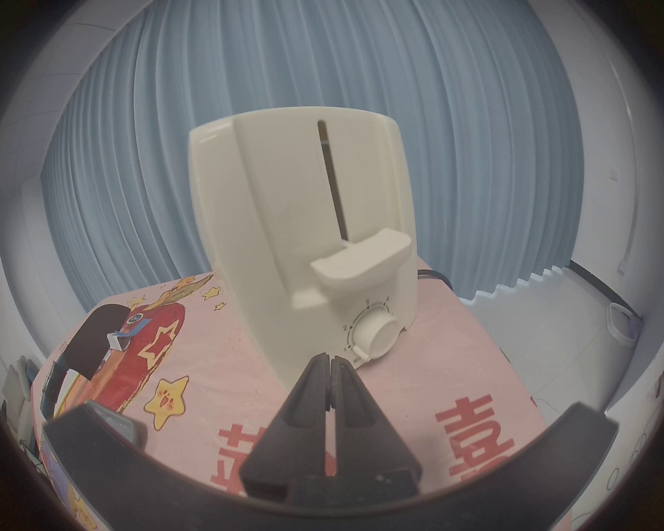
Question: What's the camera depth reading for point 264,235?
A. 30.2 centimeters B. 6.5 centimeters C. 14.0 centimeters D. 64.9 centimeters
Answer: B

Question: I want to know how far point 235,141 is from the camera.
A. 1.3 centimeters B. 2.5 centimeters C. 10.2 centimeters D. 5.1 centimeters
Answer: D

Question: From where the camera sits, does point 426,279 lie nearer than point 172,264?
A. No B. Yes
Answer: B

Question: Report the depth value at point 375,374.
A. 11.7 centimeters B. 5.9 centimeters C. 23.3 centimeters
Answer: A

